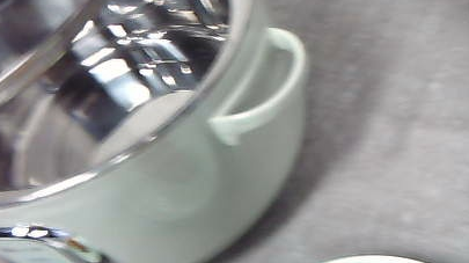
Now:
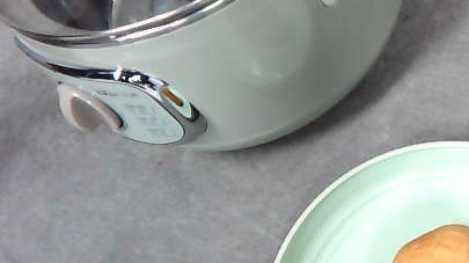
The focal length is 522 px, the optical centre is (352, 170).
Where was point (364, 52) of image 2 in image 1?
[269, 180]
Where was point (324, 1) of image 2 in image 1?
[228, 143]
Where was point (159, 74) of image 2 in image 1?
[64, 226]
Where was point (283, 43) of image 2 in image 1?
[187, 183]
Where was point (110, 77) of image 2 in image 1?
[12, 234]
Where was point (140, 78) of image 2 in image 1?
[44, 232]
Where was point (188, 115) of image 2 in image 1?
[94, 260]
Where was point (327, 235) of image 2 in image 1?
out of view
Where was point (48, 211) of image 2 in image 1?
out of view
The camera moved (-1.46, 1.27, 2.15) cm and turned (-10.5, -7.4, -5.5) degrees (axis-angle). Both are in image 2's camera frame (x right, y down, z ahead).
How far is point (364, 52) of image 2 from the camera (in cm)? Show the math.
Match in image 1: (269, 180)
Lens distortion: small
Corrected for the turn = (269, 180) rotated by (10.5, 7.4, 5.5) degrees = (341, 79)
Parallax in y = 79 - 52 = 27 px
Pixels from centre = 79 - 170 = -91 px
Depth = (focal length · move down - pixels from centre · move ahead) / parallax = (522 · 1.27 - (-91) · 2.15) / 27 = (662.94 - (-195.65)) / 27 = 858.59 / 27 = 31.8 cm
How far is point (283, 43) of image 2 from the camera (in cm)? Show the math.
Match in image 1: (187, 183)
Lens distortion: small
Corrected for the turn = (187, 183) rotated by (10.5, 7.4, 5.5) degrees = (261, 75)
Parallax in y = 75 - 43 = 32 px
Pixels from centre = 75 - 170 = -95 px
Depth = (focal length · move down - pixels from centre · move ahead) / parallax = (522 · 1.27 - (-95) · 2.15) / 32 = (662.94 - (-204.25)) / 32 = 867.19 / 32 = 27.1 cm
